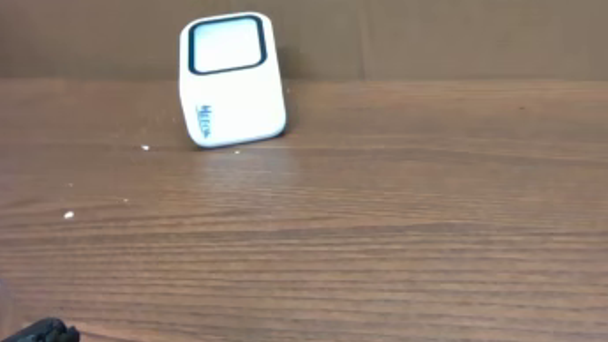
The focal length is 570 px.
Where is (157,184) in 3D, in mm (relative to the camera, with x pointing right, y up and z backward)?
(-120, -10, -500)

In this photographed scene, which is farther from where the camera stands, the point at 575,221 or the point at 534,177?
the point at 534,177

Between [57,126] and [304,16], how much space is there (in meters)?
0.284

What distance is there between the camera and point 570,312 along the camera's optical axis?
0.308 metres

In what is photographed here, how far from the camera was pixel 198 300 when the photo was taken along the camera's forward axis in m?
0.369

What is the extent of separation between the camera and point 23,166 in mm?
563

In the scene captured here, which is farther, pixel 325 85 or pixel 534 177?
pixel 325 85

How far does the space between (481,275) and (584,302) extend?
0.199ft

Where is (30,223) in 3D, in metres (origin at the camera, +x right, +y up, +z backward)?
(-0.210, -0.040, -0.478)

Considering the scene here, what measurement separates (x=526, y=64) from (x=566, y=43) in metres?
0.045

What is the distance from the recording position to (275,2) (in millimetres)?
626

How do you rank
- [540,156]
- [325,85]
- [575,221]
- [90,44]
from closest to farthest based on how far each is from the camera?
[575,221], [540,156], [325,85], [90,44]

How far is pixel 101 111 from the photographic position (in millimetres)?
653

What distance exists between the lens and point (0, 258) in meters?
0.441

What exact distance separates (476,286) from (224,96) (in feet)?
0.926

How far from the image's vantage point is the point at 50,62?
775 mm

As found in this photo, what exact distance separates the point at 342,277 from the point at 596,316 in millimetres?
151

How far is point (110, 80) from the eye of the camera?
2.438ft

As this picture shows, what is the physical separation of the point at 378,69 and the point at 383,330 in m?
0.368

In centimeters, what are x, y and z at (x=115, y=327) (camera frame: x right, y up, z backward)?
(-11.0, -9.2, -36.2)

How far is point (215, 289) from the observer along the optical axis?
1.228 ft

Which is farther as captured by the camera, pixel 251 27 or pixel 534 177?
pixel 251 27

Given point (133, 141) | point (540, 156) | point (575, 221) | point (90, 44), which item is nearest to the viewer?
point (575, 221)
